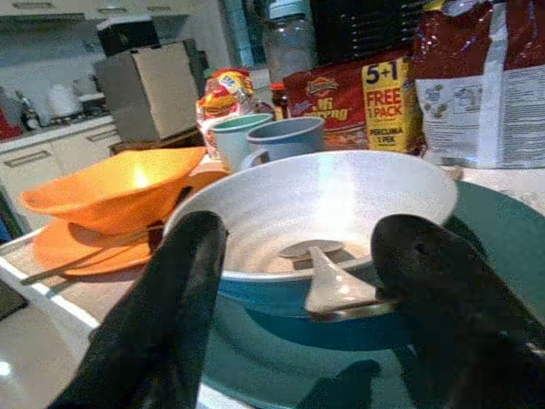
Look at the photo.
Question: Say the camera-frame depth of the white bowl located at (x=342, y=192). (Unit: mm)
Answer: 252 millimeters.

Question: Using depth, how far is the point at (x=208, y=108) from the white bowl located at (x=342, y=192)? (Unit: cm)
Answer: Best guess: 39.3 centimeters.

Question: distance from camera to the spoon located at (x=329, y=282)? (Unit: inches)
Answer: The depth is 4.3 inches.

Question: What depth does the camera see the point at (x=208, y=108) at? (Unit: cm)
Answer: Somewhere near 58.0 centimeters.

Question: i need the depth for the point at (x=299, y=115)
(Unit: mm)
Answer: I'd estimate 480 millimeters.

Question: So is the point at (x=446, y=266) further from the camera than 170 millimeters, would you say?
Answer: No

